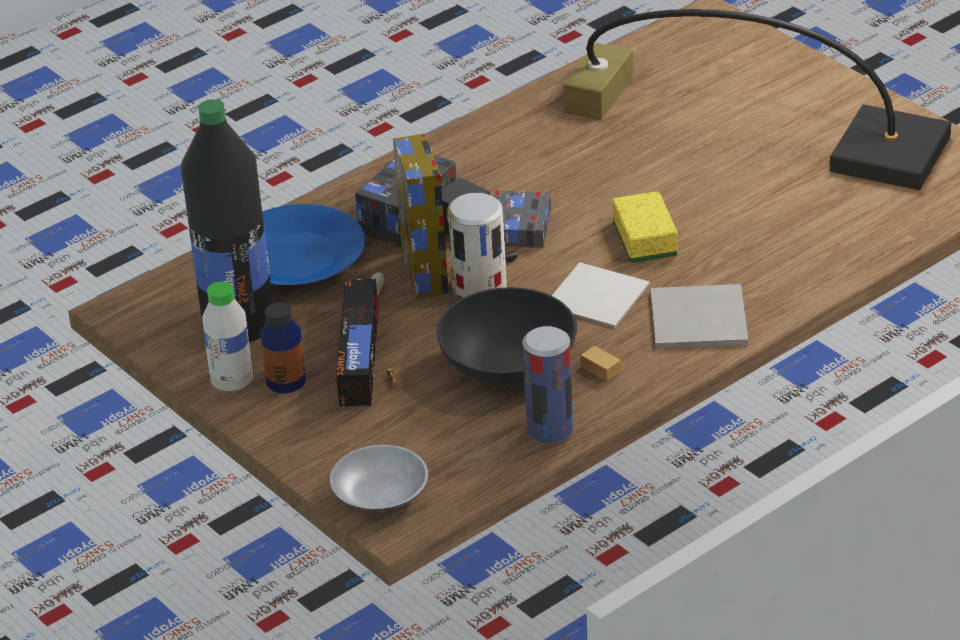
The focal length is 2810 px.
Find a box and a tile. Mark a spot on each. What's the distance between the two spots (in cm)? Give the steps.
Box: at (525, 217), depth ≈ 350.0 cm
Tile: at (699, 316), depth ≈ 335.2 cm
Offset in the image plane ≈ 24.0 cm
Depth offset = 350.0 - 335.2 = 14.8 cm
Total distance = √(offset in the image plane² + depth offset²) = √(24.0² + 14.8²) = 28.2 cm
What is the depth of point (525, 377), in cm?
314.9
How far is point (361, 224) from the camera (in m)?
3.524
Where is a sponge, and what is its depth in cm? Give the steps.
Pixel: (645, 227)
Opposite edges: (617, 231), (672, 222)
Apparent span = √((672 - 617)² + (231 - 222)²) = 56 px
True span ≈ 6.8 cm
Distance from the camera = focal length × true span / apparent span = 2810 × 6.8 / 56 = 341.2 cm
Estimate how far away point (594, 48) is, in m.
3.771
